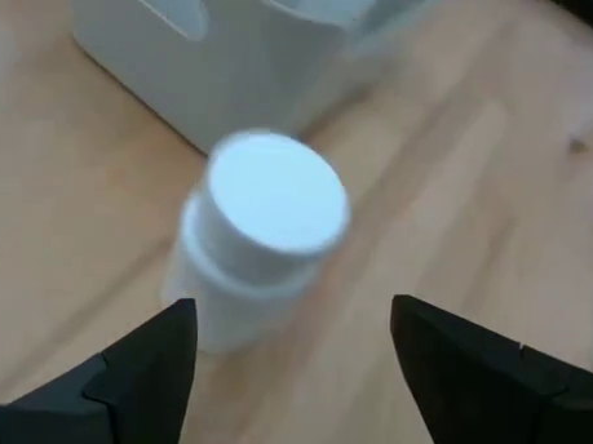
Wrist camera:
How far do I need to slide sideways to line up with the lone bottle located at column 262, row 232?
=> 0.3 inches to the left.
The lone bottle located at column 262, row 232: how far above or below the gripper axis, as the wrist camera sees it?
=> 1.0 inches up.
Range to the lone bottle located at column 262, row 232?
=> 3.5 inches.
